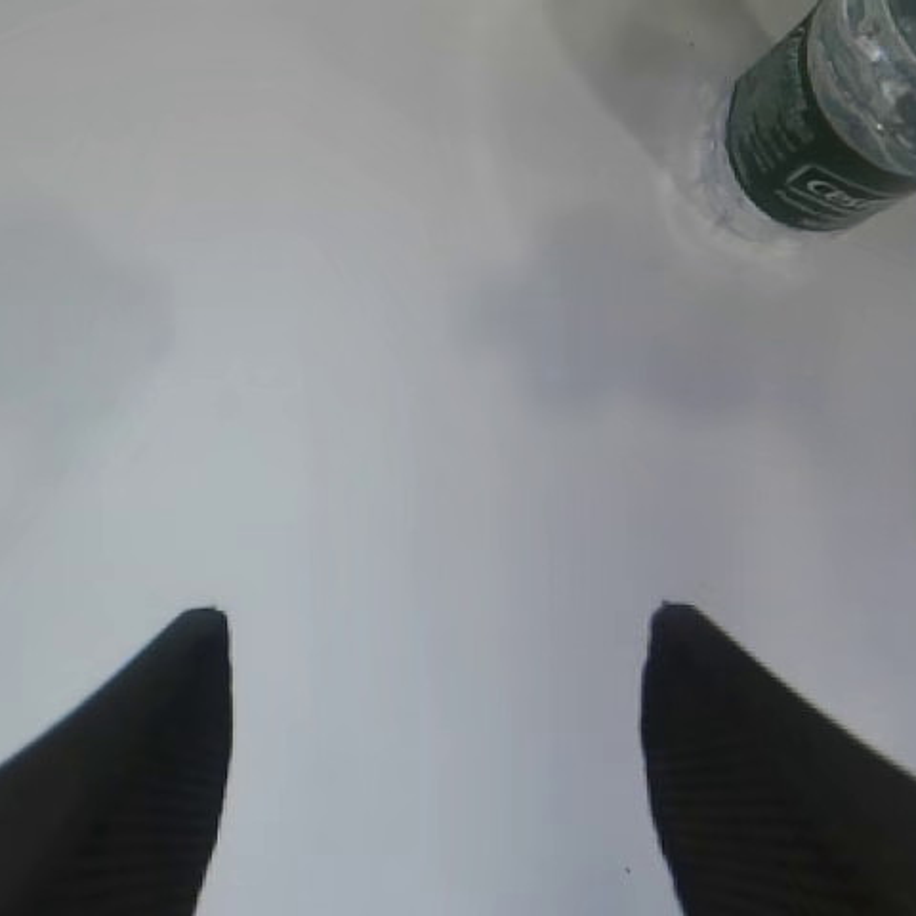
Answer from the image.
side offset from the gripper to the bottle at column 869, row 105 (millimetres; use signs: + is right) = +107
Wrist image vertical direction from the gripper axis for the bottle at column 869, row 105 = up
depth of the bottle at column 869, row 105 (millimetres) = 233
